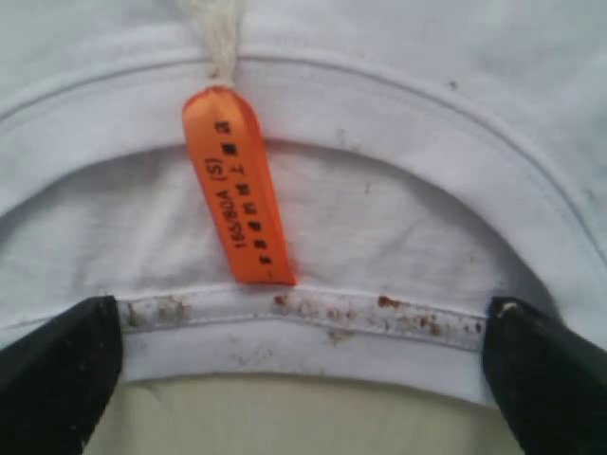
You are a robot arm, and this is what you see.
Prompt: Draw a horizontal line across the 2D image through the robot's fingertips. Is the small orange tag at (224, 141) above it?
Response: yes

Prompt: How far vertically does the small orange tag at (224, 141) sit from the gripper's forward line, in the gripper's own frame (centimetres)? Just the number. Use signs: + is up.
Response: +5.3

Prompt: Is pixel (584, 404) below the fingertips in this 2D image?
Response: yes

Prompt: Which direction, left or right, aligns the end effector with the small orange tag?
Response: left

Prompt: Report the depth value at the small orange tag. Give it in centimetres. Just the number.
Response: 8.6

